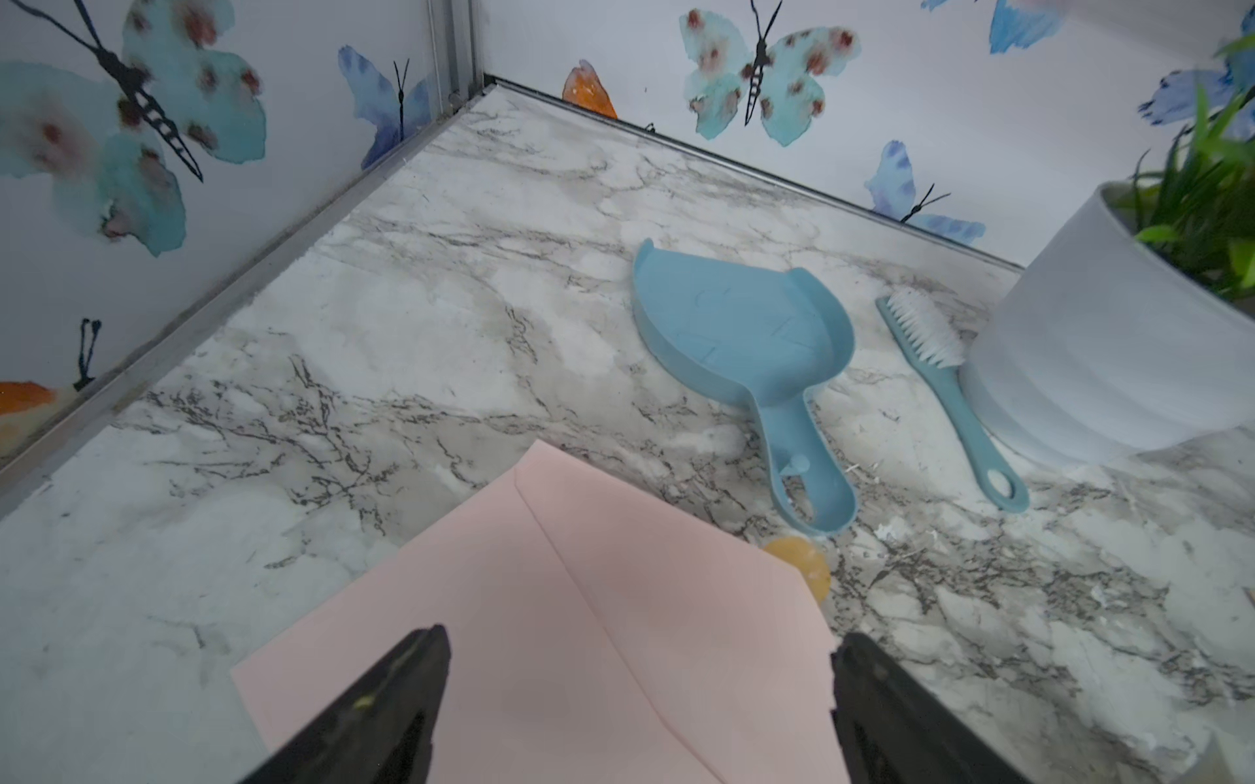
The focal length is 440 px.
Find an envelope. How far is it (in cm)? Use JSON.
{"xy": [642, 646], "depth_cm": 17.0}
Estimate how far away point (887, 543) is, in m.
0.218
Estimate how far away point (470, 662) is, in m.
0.157
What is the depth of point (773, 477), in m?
0.187
